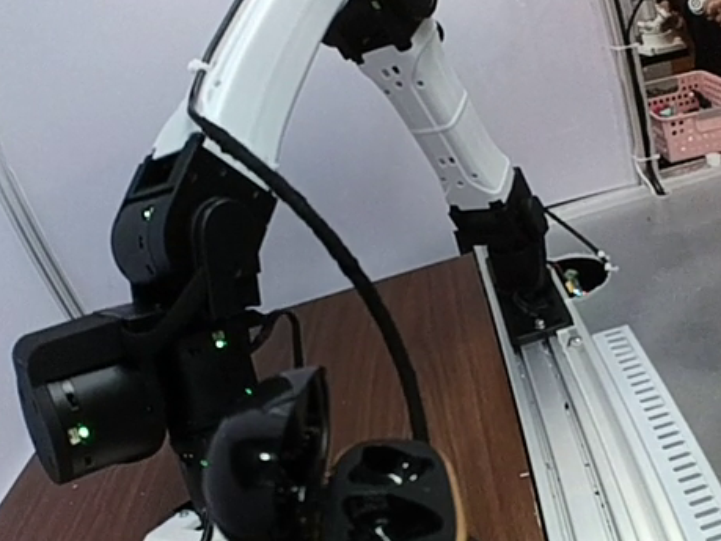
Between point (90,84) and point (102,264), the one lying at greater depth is point (102,264).
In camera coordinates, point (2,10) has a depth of 68 cm.
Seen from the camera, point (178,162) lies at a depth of 25 cm.
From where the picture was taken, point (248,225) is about 25 cm away.
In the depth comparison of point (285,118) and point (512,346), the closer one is point (285,118).
